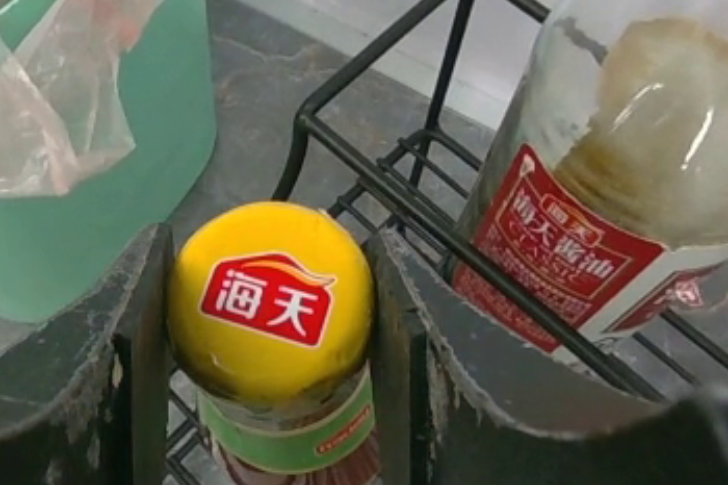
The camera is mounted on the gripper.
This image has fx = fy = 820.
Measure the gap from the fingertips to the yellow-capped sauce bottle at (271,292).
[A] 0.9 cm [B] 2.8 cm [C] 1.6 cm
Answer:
B
